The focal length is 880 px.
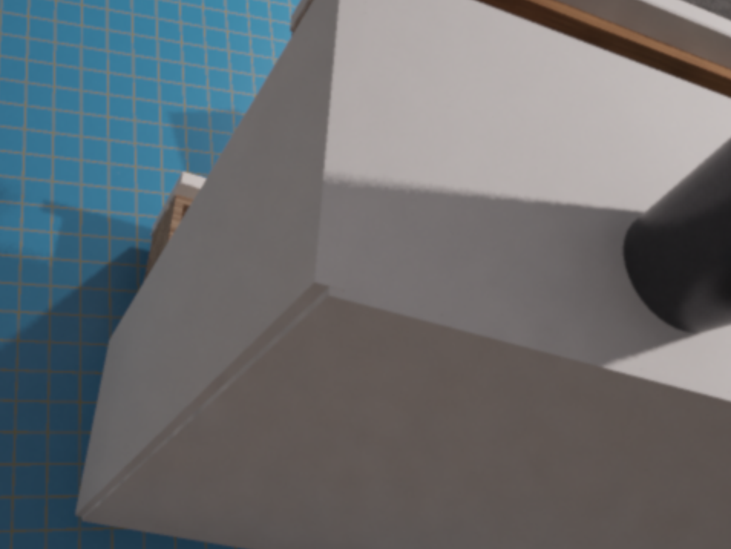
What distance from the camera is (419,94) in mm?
381

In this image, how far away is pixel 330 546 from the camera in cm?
75.8

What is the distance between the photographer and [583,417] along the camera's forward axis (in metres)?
0.421

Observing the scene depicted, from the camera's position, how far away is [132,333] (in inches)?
27.33

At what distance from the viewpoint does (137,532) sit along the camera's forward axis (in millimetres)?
762

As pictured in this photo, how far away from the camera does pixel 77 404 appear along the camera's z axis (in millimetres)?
782

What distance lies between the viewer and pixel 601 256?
0.390 metres

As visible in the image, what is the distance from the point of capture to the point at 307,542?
748mm

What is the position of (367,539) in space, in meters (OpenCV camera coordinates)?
(0.001, 0.214, 0.715)

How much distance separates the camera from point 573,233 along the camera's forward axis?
388 mm
